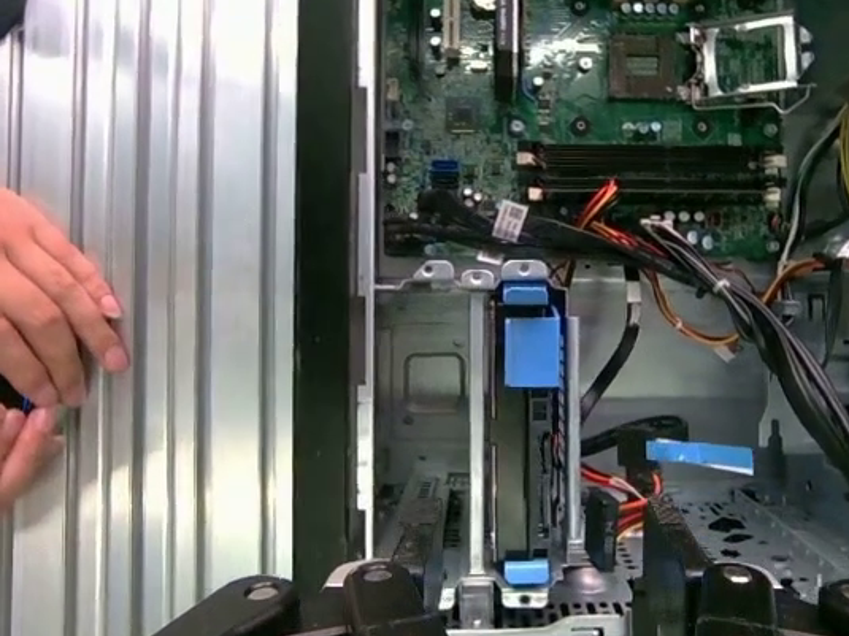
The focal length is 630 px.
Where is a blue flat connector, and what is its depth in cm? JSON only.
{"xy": [697, 452], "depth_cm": 19.8}
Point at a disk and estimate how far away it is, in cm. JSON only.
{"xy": [532, 363], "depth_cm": 23.8}
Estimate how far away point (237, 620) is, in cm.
9.3
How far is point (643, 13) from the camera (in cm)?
38.5
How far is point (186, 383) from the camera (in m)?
0.388
